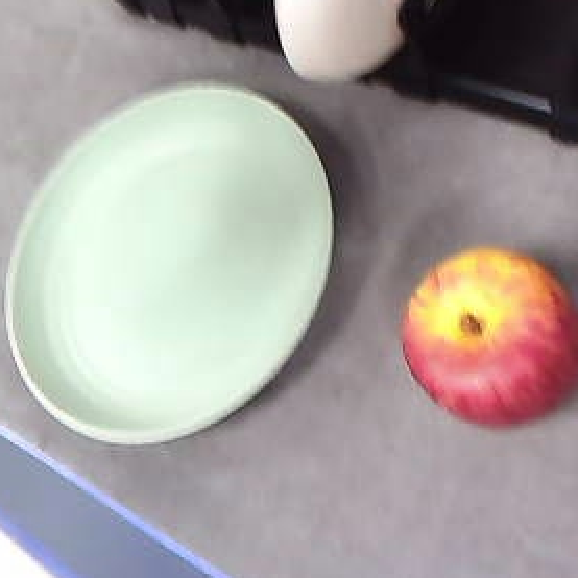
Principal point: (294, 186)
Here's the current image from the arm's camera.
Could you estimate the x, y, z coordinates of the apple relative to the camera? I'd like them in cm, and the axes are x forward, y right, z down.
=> (37.0, 7.8, 5.5)
